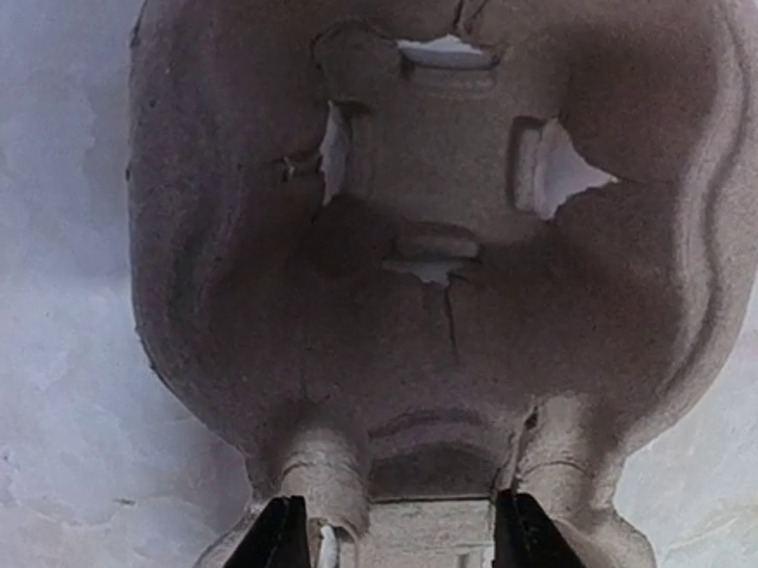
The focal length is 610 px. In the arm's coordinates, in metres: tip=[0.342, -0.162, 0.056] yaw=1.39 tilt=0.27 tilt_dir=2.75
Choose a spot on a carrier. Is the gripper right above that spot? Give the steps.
Carrier: at (444, 151)
Spot straight below the gripper: (399, 503)
Error right in the picture: about 0.014 m
Error up in the picture: about 0.056 m
Picture right, in the arm's axes = (cos(yaw), sin(yaw)) = (cos(1.39), sin(1.39)) = (0.180, 0.984)
Picture up, in the arm's axes = (-sin(yaw), cos(yaw)) = (-0.984, 0.180)
Move = error right * picture right + error up * picture up = 0.014 * (0.180, 0.984) + 0.056 * (-0.984, 0.180) = (-0.053, 0.024) m
New position = tip + move = (0.342, -0.162) + (-0.053, 0.024) = (0.289, -0.138) m
Distance to move = sqrt((-0.053)^2 + 0.024^2) = 0.058 m
Lined up (within 0.02 m)? 0.058 >= 0.02, so no
